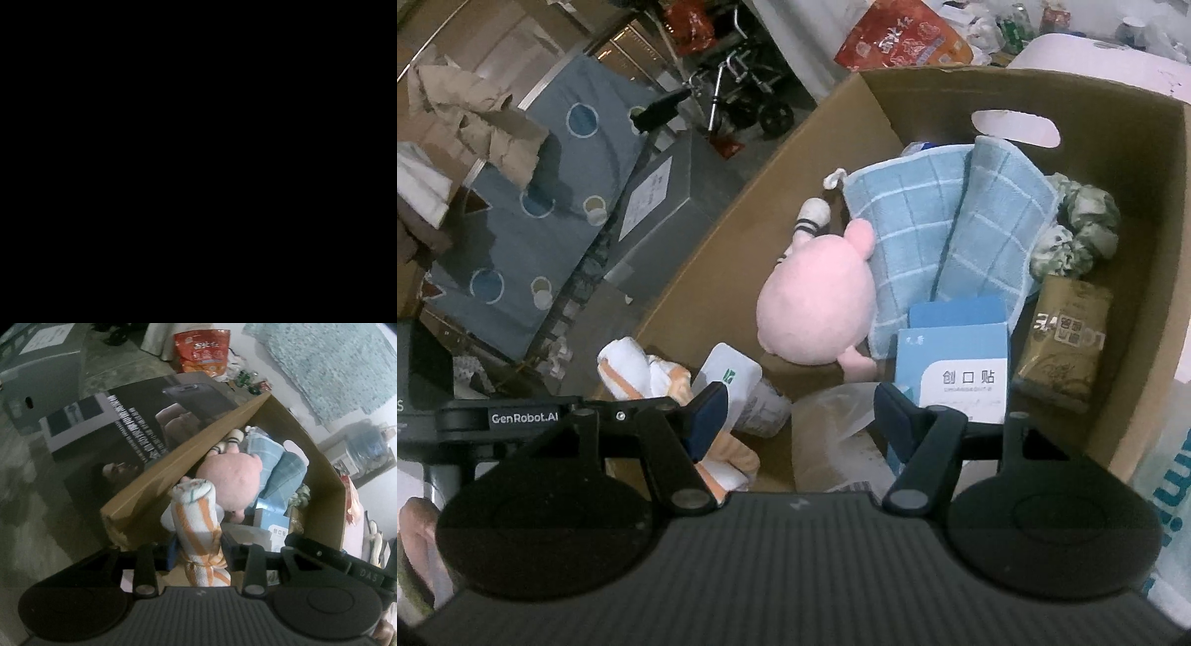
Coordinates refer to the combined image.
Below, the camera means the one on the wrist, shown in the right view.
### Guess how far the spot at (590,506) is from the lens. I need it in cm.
4.9

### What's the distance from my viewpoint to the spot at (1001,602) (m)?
0.034

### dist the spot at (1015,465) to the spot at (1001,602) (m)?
0.035

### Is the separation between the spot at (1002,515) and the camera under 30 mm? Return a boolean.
False

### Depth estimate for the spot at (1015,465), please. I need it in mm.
63

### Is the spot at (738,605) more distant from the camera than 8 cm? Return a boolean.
False

